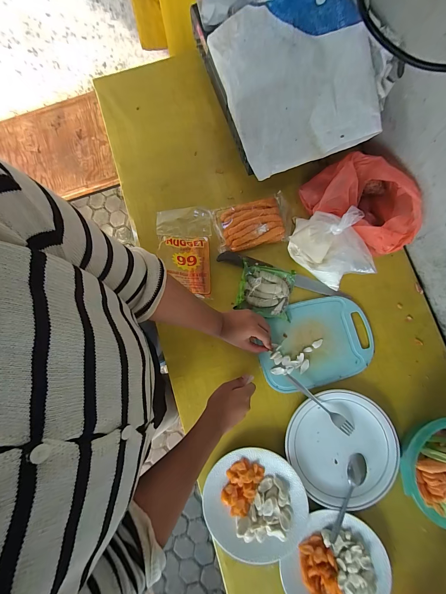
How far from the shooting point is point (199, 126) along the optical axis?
67.6 centimetres

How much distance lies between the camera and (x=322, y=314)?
58.6 cm

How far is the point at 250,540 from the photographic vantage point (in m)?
0.508

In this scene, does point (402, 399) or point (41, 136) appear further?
point (41, 136)

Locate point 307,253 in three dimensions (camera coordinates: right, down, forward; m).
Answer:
(0.185, -0.094, 0.575)

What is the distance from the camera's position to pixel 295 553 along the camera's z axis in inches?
20.28

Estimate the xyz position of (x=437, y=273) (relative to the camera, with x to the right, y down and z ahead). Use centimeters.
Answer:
(44.8, -5.0, 54.9)

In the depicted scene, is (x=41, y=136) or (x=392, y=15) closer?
(x=392, y=15)

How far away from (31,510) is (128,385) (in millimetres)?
108

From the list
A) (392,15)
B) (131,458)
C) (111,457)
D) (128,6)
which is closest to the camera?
(111,457)

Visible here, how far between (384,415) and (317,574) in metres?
0.329

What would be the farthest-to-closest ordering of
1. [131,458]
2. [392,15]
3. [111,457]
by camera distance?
[392,15]
[131,458]
[111,457]

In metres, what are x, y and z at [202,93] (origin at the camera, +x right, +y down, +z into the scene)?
(-0.053, -0.518, 0.667)

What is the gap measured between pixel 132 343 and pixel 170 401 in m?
0.558

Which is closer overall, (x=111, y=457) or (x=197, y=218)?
(x=111, y=457)

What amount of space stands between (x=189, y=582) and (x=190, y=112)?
1.856 meters

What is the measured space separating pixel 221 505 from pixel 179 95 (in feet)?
3.165

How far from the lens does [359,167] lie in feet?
1.854

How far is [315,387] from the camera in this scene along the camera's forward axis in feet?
1.842

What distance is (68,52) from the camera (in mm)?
936

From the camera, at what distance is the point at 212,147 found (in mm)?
667

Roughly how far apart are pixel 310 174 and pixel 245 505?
74.2cm

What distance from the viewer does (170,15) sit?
82.8 cm
